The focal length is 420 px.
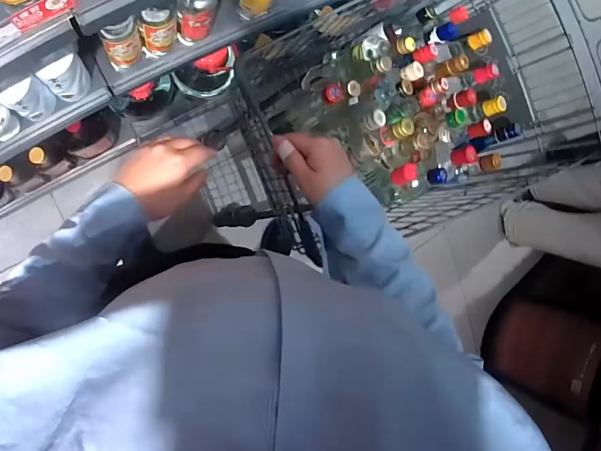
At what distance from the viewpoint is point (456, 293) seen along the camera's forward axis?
1603 millimetres

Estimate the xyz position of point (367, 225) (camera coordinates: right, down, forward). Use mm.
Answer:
(68, 1, 425)

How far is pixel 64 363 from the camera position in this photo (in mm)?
174

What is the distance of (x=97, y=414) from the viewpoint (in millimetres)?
165

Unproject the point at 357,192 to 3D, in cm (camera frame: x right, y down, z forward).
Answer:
(5.8, -3.2, 42.5)

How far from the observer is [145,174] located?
1.311 ft

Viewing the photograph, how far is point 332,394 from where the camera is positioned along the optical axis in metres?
0.214

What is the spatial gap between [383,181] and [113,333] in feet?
2.221

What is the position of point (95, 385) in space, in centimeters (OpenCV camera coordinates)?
(-9.1, 7.9, 17.3)

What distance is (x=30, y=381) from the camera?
0.162 meters

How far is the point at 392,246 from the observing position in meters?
0.424

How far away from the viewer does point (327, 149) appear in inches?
16.79

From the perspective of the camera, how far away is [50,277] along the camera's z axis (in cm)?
34.0
